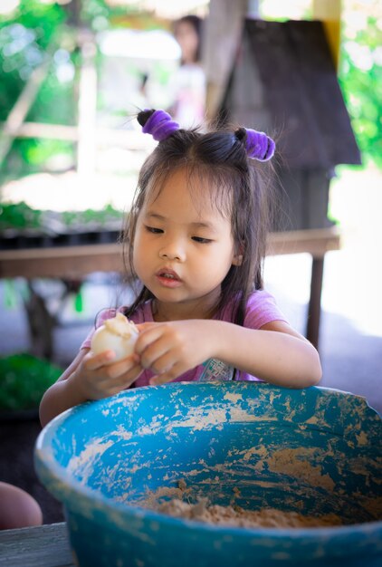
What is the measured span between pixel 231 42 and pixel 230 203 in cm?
306

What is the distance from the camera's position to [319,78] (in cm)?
372

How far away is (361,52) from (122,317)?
25.6 feet

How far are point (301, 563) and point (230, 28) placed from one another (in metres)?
4.06

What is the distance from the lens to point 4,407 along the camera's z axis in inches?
140

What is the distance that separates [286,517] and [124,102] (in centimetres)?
901

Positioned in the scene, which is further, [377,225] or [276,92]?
[377,225]

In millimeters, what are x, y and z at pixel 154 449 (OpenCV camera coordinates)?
(-63, 287, 1240)

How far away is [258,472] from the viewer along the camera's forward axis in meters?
1.32

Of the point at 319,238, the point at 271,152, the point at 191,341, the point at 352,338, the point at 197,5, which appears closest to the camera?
the point at 191,341

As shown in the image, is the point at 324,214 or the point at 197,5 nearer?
the point at 324,214

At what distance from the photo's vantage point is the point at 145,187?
5.32ft

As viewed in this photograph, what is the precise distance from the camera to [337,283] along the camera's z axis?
6648 millimetres

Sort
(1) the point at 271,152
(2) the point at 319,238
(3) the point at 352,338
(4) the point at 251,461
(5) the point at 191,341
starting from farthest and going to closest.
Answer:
(3) the point at 352,338, (2) the point at 319,238, (1) the point at 271,152, (4) the point at 251,461, (5) the point at 191,341

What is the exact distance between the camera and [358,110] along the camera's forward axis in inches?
322

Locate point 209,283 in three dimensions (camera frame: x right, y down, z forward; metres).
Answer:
(0.04, 0.00, 1.52)

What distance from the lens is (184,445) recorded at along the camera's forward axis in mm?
1273

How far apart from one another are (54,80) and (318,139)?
659cm

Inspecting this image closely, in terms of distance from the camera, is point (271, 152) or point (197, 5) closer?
point (271, 152)

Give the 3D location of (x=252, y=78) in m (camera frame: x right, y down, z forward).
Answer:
(0.31, -1.05, 3.67)

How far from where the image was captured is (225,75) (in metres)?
4.10

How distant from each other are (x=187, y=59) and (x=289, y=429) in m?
5.48

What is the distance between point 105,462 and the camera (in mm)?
1151
